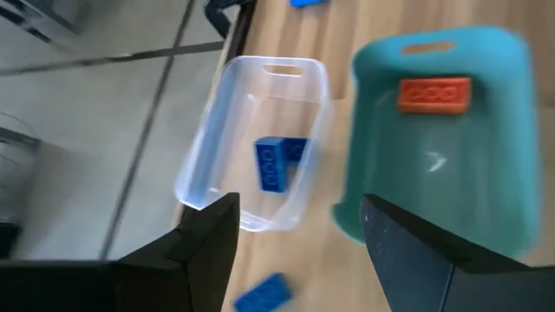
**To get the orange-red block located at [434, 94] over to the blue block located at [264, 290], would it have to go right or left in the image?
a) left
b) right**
a)

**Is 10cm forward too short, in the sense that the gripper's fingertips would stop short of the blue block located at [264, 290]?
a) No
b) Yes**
b)

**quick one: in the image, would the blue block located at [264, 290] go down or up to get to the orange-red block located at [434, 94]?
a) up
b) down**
a)

